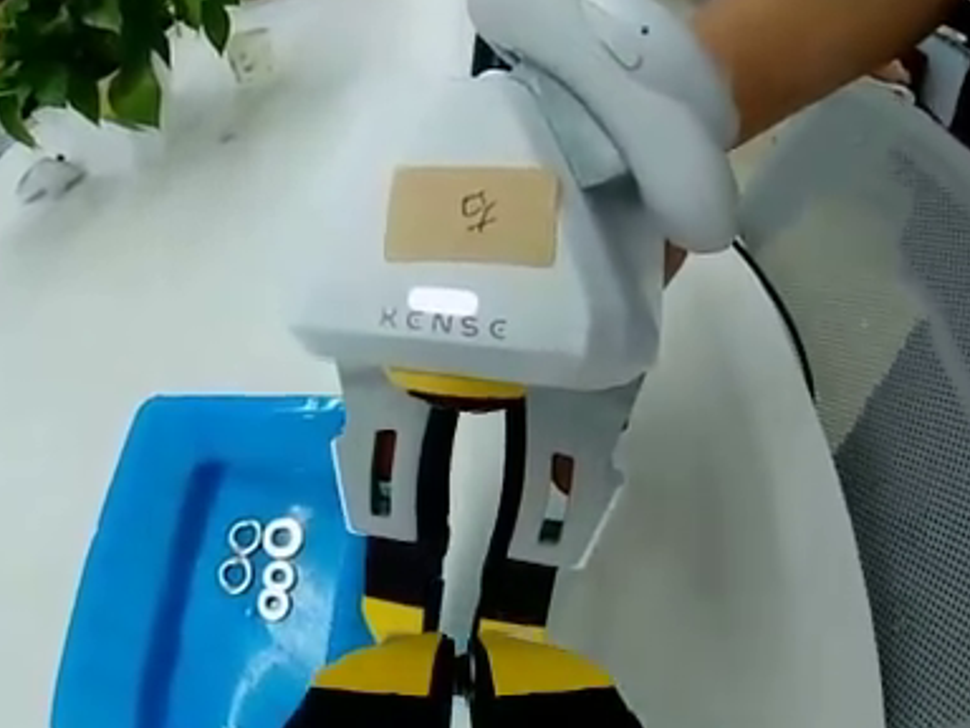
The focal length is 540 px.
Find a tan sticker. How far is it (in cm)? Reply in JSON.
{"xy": [488, 216], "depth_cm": 7.4}
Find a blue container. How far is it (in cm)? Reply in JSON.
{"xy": [175, 681], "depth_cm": 19.1}
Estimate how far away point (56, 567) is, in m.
0.23
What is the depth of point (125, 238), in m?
0.41
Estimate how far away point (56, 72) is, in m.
0.32
